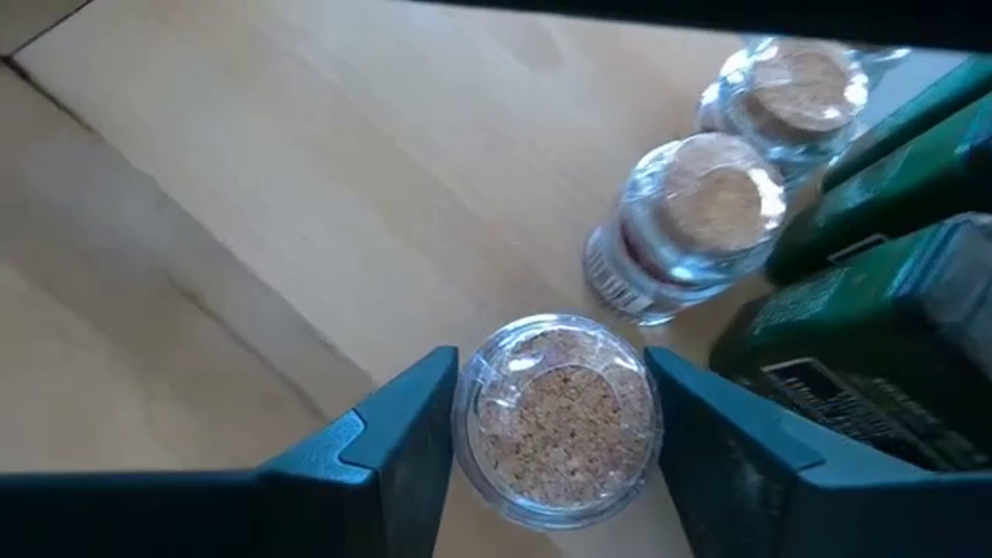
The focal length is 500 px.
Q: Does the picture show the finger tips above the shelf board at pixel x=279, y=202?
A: no
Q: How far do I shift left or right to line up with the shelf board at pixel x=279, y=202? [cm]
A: left: 8.7
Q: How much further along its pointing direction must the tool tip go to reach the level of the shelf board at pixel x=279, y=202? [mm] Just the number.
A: 74
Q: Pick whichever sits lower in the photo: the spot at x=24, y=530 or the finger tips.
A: the spot at x=24, y=530
